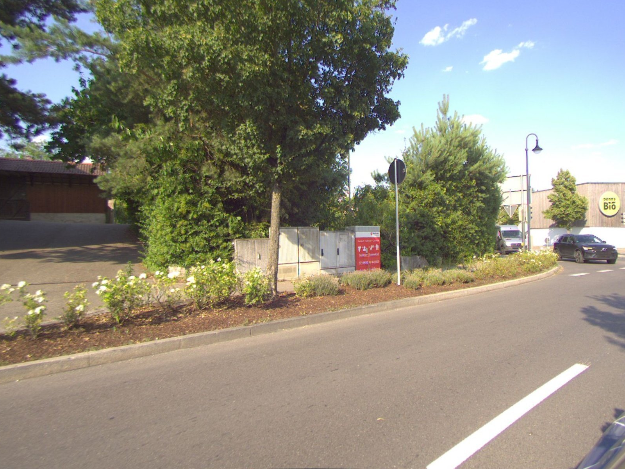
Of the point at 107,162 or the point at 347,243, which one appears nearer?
the point at 107,162

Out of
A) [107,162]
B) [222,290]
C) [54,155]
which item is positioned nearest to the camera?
[222,290]

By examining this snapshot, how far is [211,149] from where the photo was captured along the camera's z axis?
921 cm

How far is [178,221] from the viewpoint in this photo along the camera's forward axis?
9.46m

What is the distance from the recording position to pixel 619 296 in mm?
9150

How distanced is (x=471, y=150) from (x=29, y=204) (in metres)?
34.9

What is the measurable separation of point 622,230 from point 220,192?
5761cm

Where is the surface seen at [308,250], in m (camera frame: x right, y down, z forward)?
(-0.12, 0.44, 11.15)

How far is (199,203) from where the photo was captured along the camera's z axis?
940cm

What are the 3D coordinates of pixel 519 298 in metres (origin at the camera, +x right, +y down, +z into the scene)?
(4.69, 1.39, 8.77)

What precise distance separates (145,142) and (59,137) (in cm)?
841

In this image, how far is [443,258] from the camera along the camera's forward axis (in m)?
16.6

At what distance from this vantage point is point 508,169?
20314mm

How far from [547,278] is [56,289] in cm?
1403

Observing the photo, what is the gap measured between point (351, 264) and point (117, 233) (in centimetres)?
1274

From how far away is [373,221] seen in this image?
1547 cm

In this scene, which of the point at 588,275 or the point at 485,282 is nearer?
the point at 485,282

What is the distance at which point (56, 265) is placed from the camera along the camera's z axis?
1094 cm

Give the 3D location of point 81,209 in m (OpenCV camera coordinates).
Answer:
(-20.70, -2.19, 34.80)

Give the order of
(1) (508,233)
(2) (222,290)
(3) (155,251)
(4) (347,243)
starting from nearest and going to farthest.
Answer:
(2) (222,290) → (3) (155,251) → (4) (347,243) → (1) (508,233)

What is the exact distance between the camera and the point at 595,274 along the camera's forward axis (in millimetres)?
14418

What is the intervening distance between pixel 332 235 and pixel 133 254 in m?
7.03

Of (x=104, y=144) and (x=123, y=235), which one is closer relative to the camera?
(x=104, y=144)
